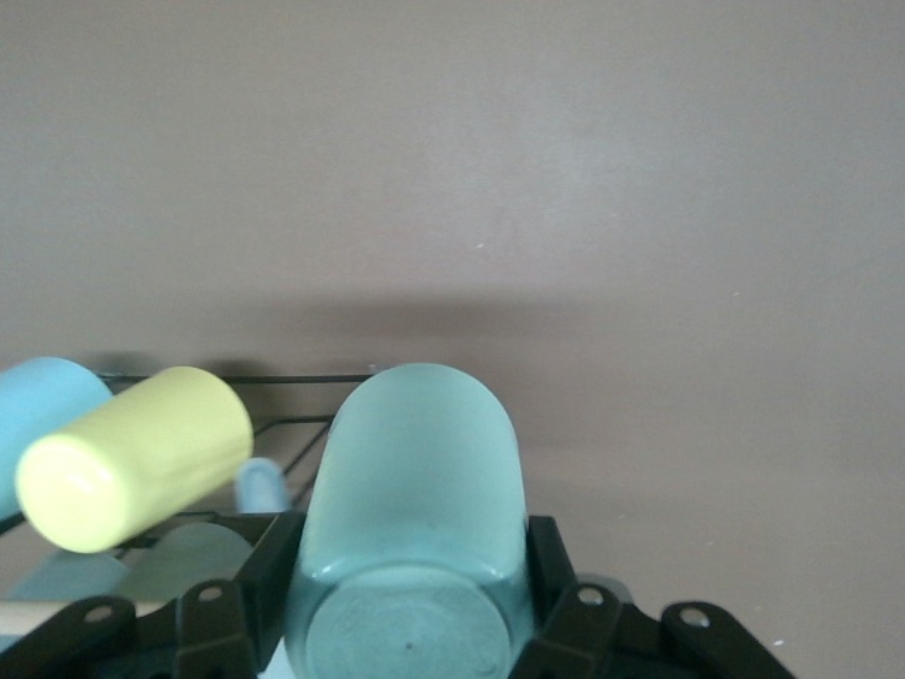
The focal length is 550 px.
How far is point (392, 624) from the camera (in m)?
0.122
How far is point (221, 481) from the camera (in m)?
0.293
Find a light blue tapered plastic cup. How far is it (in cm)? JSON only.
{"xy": [410, 586], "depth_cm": 12.1}
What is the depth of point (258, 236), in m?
0.369
